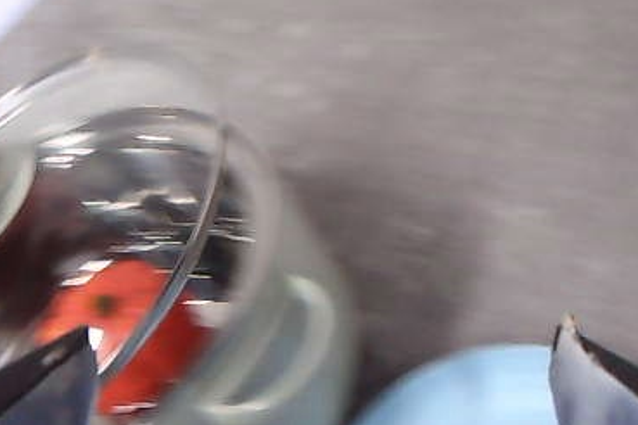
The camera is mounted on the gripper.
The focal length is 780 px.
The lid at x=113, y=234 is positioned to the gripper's left.
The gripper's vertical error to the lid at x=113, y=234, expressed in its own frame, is 5 in down.
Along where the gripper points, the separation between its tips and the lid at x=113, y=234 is 13 in.
